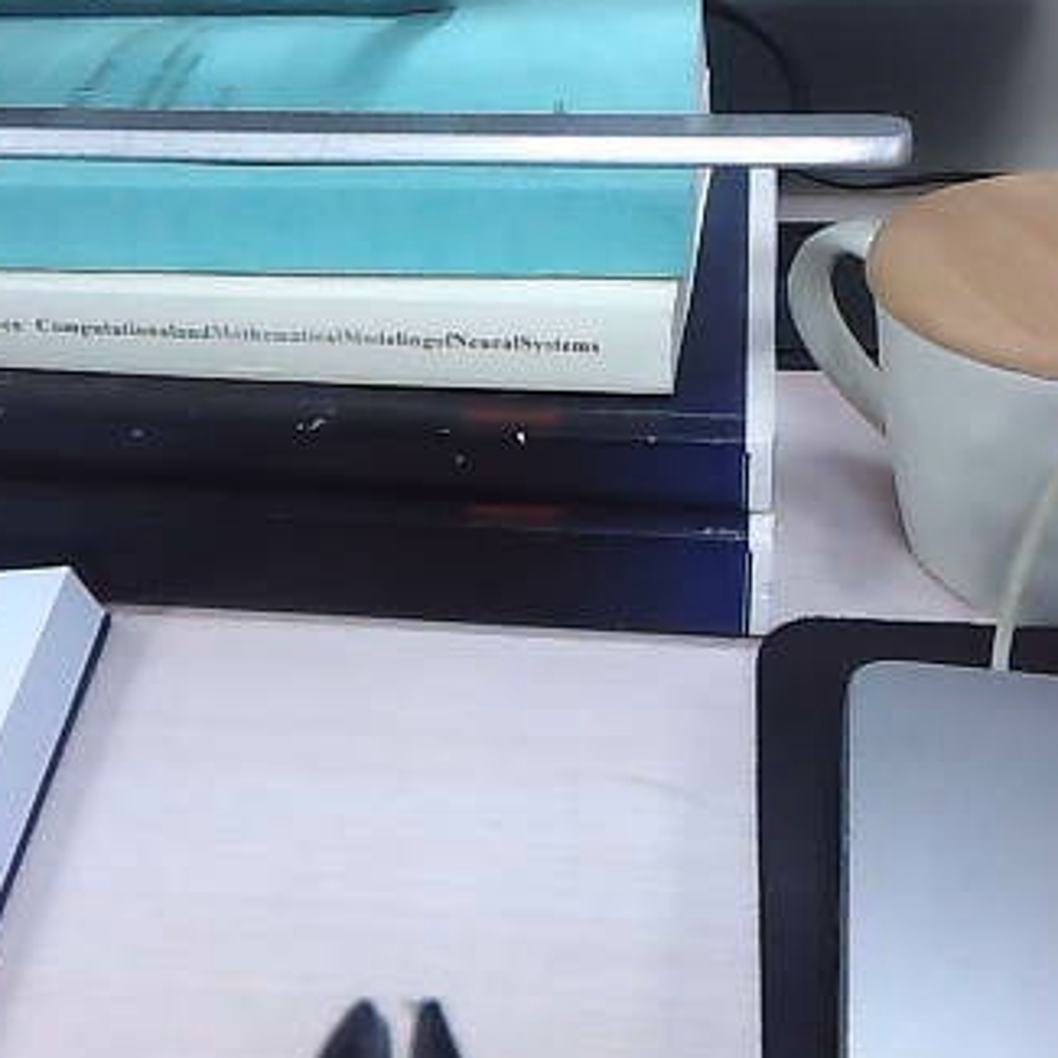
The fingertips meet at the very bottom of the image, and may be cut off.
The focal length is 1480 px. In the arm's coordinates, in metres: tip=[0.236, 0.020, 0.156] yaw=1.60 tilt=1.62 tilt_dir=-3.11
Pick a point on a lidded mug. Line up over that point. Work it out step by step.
Lidded mug: pixel (1046, 405)
Where the gripper would land: below the picture
Gap right in the picture ~ 0.106 m
Gap up in the picture ~ 0.214 m
Picture right, in the arm's axes = (cos(yaw), sin(yaw)) = (cos(1.60), sin(1.60)) = (-0.029, 1.000)
Picture up, in the arm's axes = (-sin(yaw), cos(yaw)) = (-1.000, -0.029)
Move = gap right * picture right + gap up * picture up = 0.106 * (-0.029, 1.000) + 0.214 * (-1.000, -0.029) = (-0.217, 0.100) m
Goal = tip + move = (0.236, 0.020) + (-0.217, 0.100) = (0.019, 0.120) m
Length of the move = sqrt((-0.217)**2 + 0.100**2) = 0.239 m
Lined up already (within 0.02 m)? 0.239 >= 0.02, so no
